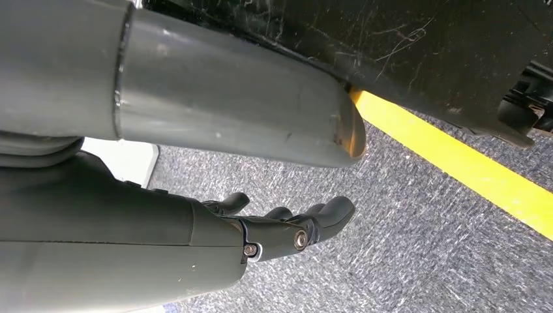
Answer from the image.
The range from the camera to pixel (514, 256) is 0.451m.
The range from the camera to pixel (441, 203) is 0.512m.
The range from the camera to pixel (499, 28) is 0.101m.
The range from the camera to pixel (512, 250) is 0.452m.
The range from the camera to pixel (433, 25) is 0.092m.
